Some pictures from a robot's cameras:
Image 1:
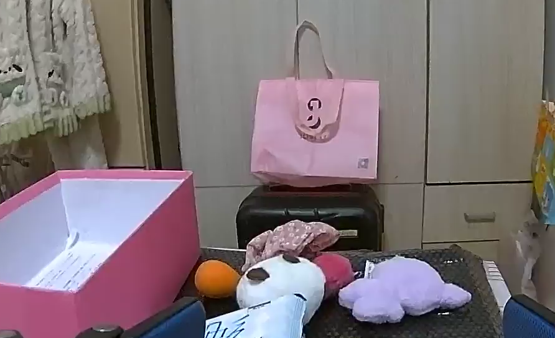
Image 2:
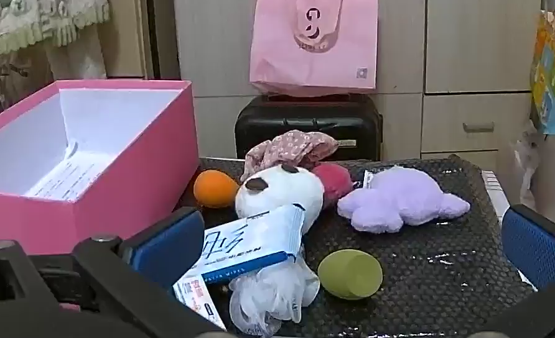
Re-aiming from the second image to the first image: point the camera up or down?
up
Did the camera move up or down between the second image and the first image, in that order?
up
